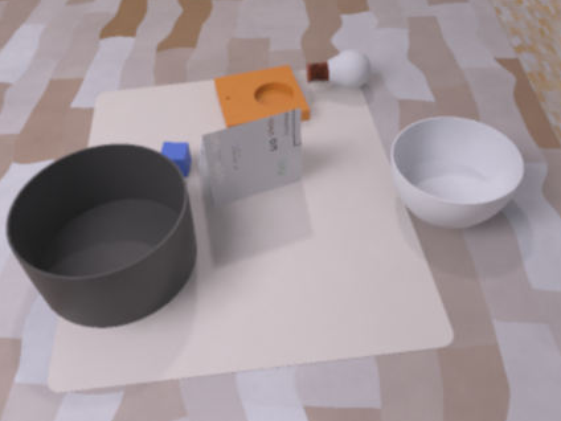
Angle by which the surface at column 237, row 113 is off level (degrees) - 0 deg
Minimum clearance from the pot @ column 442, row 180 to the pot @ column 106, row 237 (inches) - 7.8 inches
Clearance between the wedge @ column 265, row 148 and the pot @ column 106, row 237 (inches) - 1.2 inches
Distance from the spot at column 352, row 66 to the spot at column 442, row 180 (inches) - 7.3 inches
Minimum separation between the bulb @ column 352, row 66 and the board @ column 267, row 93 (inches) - 0.5 inches
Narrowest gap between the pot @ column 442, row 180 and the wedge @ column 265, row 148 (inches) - 3.5 inches
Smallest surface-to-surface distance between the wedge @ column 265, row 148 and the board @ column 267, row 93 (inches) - 1.2 inches
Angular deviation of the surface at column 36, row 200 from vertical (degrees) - 1 deg
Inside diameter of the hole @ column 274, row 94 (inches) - 2.0 inches
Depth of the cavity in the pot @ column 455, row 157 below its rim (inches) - 1.9 inches
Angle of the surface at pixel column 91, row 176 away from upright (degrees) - 2 deg
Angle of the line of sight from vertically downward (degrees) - 41 deg
